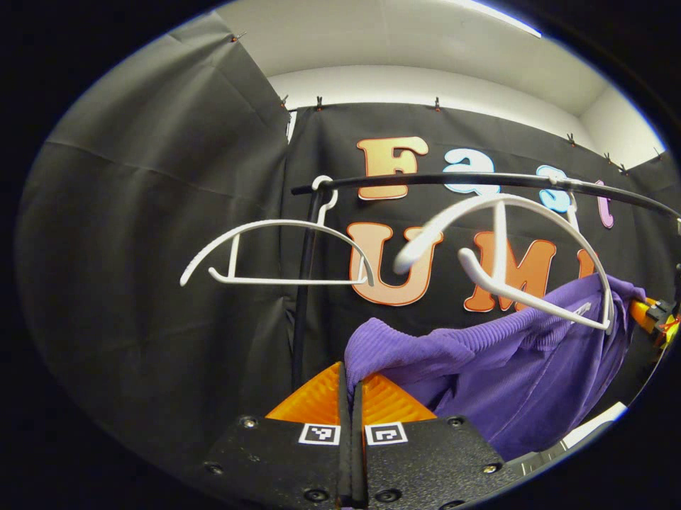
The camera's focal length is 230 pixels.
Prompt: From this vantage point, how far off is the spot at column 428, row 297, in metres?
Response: around 0.705 metres

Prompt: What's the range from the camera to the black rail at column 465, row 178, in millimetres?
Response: around 227 millimetres

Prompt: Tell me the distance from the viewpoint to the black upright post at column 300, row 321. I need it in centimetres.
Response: around 33.6 centimetres

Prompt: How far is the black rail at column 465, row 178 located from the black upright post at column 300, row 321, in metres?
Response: around 0.326 metres

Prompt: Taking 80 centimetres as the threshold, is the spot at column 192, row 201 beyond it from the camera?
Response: no

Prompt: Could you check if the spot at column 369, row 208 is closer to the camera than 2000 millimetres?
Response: yes

